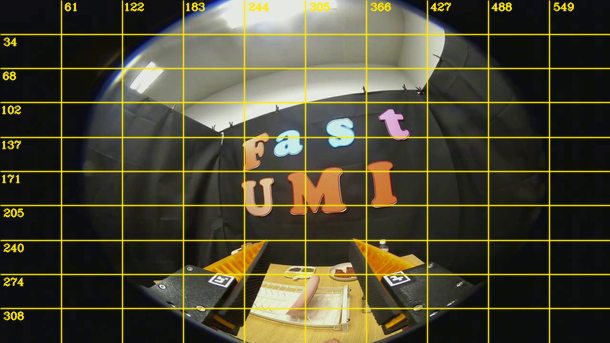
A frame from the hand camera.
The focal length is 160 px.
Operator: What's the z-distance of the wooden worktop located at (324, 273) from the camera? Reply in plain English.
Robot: Somewhere near 69.0 centimeters.
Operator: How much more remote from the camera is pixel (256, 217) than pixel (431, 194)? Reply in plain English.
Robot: Around 27.9 centimeters, I think.
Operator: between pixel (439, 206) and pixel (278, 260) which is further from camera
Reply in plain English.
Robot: Pixel (278, 260), I'd say.
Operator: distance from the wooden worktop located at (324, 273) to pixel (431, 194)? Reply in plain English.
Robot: It comes to 83.1 centimeters.
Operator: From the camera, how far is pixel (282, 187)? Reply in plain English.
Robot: It's roughly 100.4 centimeters from the lens.
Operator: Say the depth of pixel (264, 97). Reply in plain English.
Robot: Depth: 166.3 centimeters.
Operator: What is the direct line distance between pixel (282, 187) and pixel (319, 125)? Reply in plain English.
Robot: Straight line: 56.1 centimeters.
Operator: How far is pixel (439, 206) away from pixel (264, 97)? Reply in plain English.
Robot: Approximately 216.5 centimeters.
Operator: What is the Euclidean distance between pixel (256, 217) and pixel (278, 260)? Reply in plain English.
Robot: Around 38.2 centimeters.
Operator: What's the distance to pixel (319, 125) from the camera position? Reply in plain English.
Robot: The depth is 105.3 centimeters.
